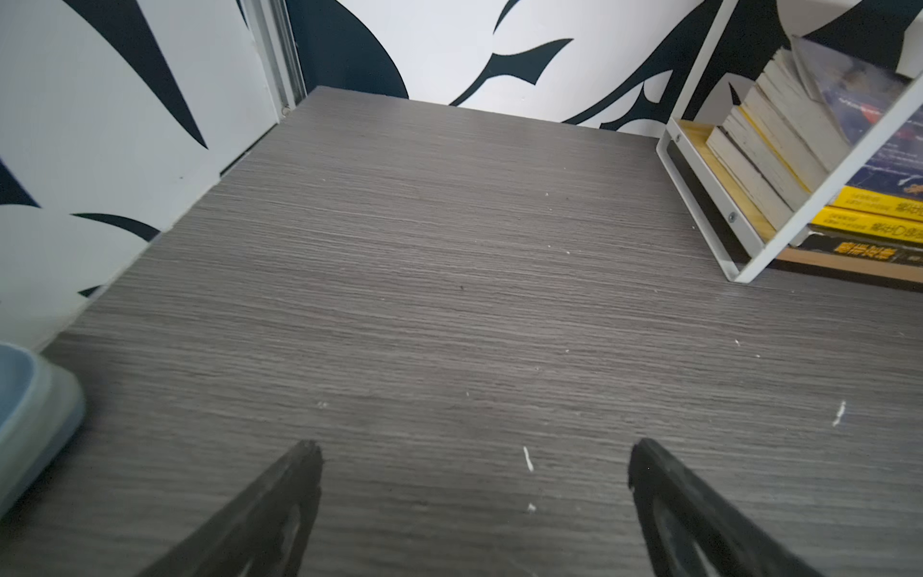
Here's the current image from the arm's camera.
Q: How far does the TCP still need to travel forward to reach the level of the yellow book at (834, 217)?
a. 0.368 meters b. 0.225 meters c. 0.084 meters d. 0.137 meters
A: d. 0.137 meters
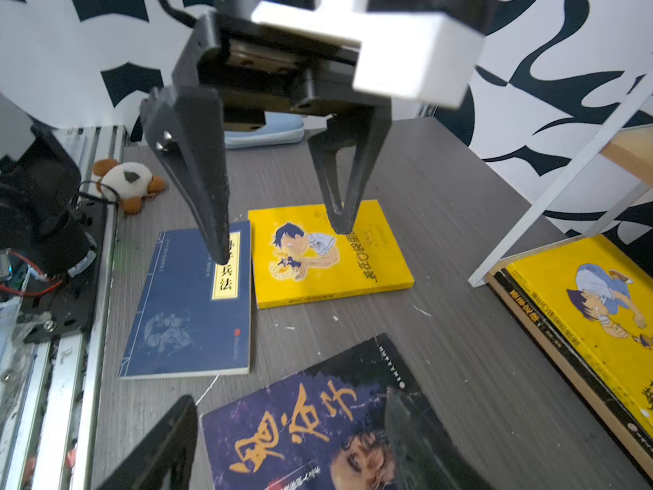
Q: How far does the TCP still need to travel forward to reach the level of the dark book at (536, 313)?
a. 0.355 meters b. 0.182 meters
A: b. 0.182 meters
